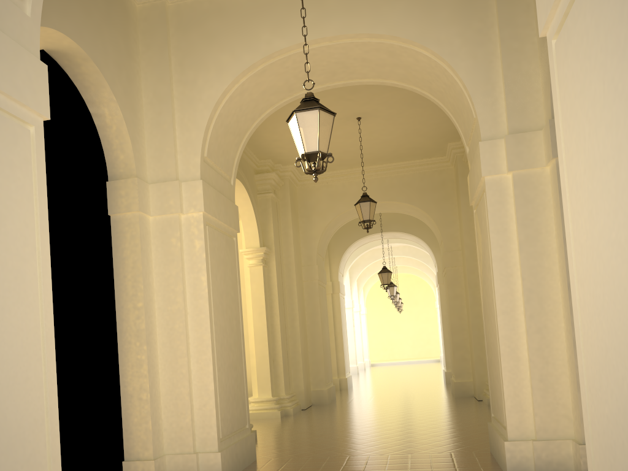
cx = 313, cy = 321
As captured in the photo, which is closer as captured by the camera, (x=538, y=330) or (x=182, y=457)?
(x=538, y=330)

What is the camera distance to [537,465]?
20.1 feet

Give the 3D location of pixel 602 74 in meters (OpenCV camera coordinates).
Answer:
(1.37, -1.17, 2.55)

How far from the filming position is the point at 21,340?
365 centimetres

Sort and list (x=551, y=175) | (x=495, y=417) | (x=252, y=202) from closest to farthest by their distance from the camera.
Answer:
(x=551, y=175)
(x=495, y=417)
(x=252, y=202)

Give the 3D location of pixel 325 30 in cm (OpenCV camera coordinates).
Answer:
(15, -372, 688)

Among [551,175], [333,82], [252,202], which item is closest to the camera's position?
[551,175]

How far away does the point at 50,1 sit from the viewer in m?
5.42

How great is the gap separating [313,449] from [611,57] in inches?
288

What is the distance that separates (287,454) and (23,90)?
6276 mm

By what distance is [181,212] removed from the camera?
704 cm

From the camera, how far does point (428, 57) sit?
6831 mm

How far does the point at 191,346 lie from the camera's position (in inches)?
279

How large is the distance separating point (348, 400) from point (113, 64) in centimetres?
1133

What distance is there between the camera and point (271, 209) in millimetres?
13940

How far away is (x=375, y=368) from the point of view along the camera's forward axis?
33.3 m

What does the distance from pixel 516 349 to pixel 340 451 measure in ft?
11.3

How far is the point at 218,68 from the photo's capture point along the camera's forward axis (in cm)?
713

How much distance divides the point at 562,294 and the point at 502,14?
3.40 m

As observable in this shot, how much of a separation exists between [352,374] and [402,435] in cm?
1921

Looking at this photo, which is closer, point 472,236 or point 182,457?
point 182,457

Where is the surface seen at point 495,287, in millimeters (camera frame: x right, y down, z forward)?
(2157, -403, 6392)

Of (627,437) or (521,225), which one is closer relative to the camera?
(627,437)
